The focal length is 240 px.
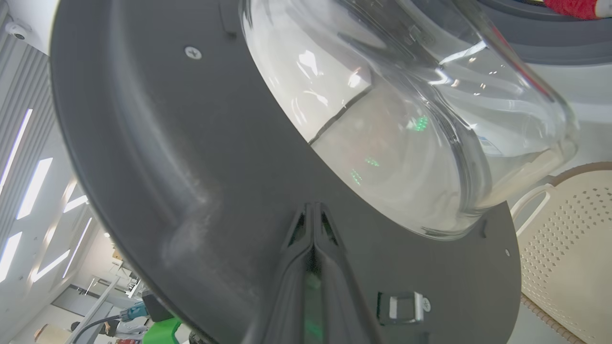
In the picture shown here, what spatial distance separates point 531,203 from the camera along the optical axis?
1.678 feet

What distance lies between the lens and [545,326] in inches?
15.31

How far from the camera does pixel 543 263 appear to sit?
1.432ft

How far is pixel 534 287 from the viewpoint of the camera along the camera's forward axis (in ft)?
1.413

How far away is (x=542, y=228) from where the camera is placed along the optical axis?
467mm

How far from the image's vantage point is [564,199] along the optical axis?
1.496 feet

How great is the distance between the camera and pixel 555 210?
0.462m

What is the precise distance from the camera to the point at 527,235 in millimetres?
487

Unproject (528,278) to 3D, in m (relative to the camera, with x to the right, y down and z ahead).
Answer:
(0.444, 0.172, 0.449)

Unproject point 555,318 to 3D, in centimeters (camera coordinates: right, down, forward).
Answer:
(43.4, 22.1, 38.0)

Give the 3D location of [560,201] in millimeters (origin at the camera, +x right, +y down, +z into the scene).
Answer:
(530, 19, 463)

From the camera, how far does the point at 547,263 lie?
1.416ft
